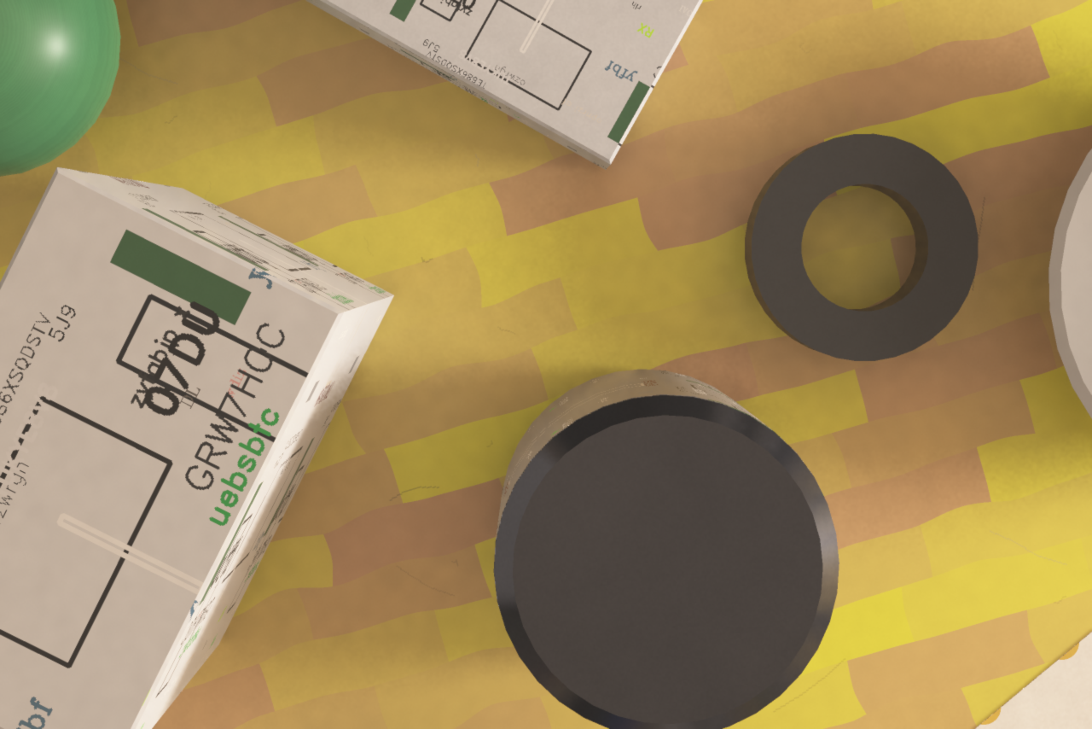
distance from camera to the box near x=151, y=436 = 17.0 in.
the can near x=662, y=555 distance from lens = 18.8 in.
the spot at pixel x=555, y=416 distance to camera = 20.9 in.
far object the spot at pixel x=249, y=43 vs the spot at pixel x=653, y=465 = The spot at pixel x=249, y=43.
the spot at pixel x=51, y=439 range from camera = 17.0 in.
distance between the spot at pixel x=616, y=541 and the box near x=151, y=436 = 4.1 in.
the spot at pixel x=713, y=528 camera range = 18.8 in.
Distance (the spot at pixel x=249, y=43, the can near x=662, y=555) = 7.5 in.
